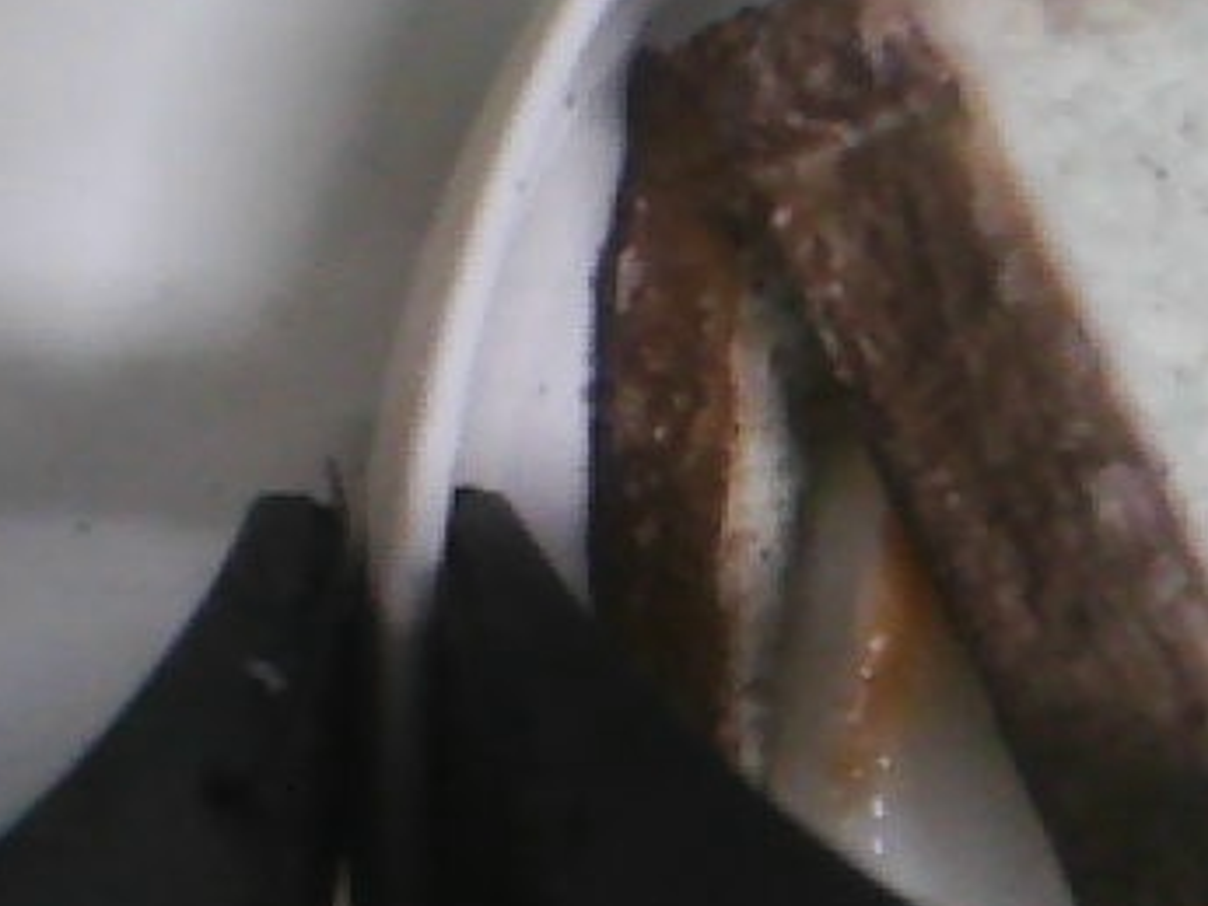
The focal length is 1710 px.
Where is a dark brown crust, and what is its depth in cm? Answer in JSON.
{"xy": [1027, 487], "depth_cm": 13.6}
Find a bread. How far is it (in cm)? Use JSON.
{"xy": [1129, 225], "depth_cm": 14.6}
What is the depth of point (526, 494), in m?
0.146
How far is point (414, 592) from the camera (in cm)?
11.1
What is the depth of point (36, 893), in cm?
7.1
